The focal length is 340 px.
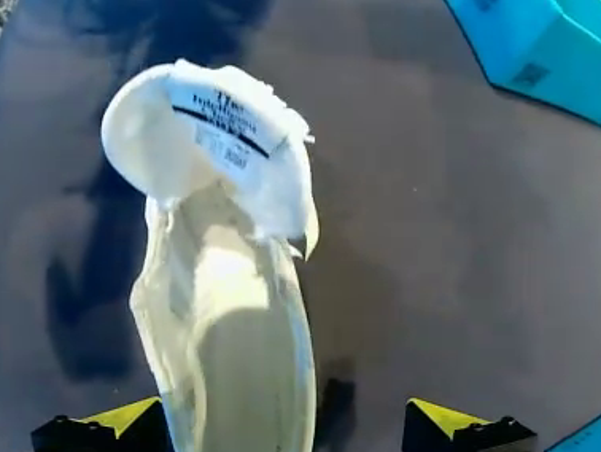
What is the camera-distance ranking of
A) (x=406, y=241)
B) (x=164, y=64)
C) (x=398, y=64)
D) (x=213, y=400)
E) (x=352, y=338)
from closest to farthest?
(x=213, y=400) < (x=352, y=338) < (x=406, y=241) < (x=164, y=64) < (x=398, y=64)

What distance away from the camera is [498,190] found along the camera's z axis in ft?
0.934

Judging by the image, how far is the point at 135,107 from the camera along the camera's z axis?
8.6 cm

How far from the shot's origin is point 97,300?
215 millimetres

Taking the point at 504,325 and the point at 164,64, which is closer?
the point at 504,325

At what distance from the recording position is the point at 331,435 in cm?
20.9

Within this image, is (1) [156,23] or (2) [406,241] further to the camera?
(1) [156,23]

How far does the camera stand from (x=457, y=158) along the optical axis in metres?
0.287

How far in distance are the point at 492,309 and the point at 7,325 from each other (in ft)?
1.394

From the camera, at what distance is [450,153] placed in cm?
28.7

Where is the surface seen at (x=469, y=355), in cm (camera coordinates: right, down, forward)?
(14.3, 10.2, 23.8)

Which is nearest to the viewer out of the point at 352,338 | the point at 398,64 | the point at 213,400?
the point at 213,400

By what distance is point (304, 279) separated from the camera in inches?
9.40

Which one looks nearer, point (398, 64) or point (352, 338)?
point (352, 338)

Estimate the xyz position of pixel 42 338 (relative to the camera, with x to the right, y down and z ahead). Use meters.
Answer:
(-0.209, 0.081, 0.199)

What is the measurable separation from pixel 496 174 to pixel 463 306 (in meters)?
0.139

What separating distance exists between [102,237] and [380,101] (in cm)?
26.6

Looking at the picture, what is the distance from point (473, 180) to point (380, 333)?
0.167 m

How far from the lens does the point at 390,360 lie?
23.0cm

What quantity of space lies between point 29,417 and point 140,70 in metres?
0.332

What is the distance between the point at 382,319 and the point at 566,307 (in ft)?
0.735

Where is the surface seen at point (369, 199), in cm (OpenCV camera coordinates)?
(5.5, -2.2, 26.2)

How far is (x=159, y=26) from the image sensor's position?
29.6cm
